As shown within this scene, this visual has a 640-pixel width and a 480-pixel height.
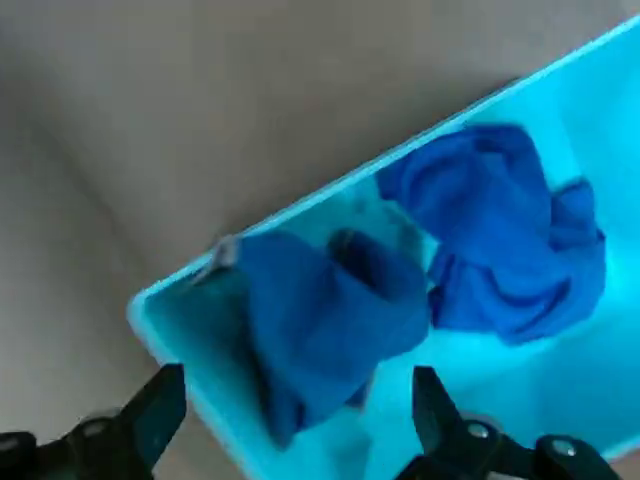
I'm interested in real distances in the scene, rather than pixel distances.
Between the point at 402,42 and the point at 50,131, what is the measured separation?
0.257 metres

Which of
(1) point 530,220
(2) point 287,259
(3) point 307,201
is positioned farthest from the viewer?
(1) point 530,220

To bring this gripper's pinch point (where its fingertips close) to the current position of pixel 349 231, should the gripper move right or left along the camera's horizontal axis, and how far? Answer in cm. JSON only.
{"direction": "right", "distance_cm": 3.0}

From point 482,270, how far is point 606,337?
0.147m

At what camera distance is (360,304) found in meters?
0.242

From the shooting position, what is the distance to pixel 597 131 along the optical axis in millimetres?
283

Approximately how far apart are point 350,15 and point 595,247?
0.830 ft

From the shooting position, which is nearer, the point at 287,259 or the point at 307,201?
the point at 307,201

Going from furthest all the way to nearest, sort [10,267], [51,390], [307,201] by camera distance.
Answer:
[51,390], [10,267], [307,201]

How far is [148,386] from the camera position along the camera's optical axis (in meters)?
0.121

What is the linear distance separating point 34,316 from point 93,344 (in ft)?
0.158

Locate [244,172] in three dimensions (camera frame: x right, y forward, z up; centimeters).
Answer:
(-5.7, 28.7, 5.4)

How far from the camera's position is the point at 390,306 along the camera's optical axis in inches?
9.86

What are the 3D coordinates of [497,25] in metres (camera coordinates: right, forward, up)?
(0.127, 0.279, 0.160)

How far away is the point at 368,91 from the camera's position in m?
0.282

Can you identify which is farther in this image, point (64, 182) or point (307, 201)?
point (64, 182)

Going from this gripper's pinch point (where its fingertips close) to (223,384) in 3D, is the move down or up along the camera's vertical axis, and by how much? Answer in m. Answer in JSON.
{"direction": "down", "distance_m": 0.038}

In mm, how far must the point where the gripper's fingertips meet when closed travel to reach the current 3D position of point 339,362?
81

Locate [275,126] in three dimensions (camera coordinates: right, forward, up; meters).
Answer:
(-0.034, 0.282, 0.087)

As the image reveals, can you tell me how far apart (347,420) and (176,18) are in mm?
343

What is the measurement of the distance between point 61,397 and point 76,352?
4.3 centimetres

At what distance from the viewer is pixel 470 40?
28.0cm

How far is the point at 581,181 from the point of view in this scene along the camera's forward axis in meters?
0.312

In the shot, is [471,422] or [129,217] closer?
[471,422]

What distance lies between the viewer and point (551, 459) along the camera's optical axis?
0.085m

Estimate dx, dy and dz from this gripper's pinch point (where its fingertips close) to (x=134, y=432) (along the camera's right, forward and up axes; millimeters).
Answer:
(-43, -50, -1)

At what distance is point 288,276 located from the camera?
0.222 meters
